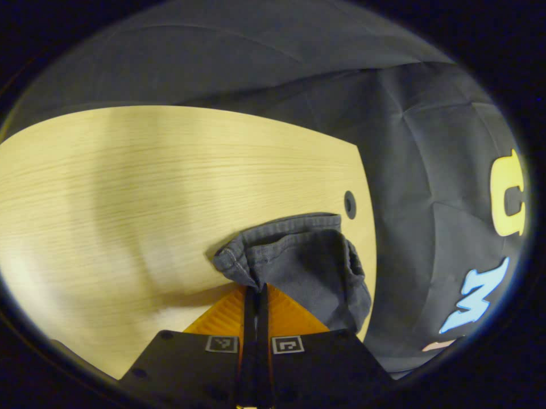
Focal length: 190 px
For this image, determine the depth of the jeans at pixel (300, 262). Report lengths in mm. 203
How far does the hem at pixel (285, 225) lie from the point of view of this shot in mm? 207
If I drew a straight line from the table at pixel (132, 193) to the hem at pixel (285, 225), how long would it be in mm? 162
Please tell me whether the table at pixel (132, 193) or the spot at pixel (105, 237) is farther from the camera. table at pixel (132, 193)
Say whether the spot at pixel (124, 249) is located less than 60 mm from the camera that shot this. no
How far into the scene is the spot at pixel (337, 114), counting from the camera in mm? 750
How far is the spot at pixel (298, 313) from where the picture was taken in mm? 92
